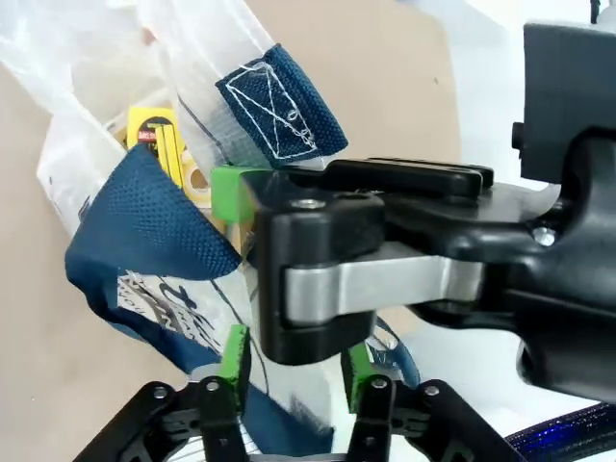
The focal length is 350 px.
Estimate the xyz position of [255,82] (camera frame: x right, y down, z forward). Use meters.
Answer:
(-0.017, -0.050, 0.105)

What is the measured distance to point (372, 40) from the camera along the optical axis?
0.47 m

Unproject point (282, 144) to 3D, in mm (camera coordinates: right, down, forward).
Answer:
(-9, -31, 116)

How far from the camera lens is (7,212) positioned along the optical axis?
0.26 meters

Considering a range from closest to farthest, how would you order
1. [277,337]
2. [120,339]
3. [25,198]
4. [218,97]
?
[277,337] → [218,97] → [25,198] → [120,339]

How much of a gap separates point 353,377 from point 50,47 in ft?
1.30

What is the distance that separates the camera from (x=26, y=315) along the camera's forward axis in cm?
27.8

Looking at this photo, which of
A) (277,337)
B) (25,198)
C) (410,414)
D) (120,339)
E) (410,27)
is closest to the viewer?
(277,337)

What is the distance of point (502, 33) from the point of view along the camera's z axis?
0.64 metres

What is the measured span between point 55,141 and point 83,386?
274 millimetres

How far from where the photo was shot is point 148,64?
0.32 m

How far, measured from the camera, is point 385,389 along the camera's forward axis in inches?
3.68

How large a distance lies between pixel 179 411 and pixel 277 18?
44.0cm

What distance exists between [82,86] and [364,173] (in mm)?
338

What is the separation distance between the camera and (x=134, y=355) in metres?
0.36

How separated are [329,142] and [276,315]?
7.0 cm

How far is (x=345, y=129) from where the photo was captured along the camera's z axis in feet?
1.54

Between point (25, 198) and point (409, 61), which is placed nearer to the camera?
point (25, 198)

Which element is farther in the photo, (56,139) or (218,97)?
(56,139)

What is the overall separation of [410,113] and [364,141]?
4.74 inches

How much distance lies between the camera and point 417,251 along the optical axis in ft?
0.20

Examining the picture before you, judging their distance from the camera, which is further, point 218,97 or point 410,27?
point 410,27

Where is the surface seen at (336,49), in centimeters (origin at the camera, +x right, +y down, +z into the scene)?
(4.0, -26.0, 43.9)
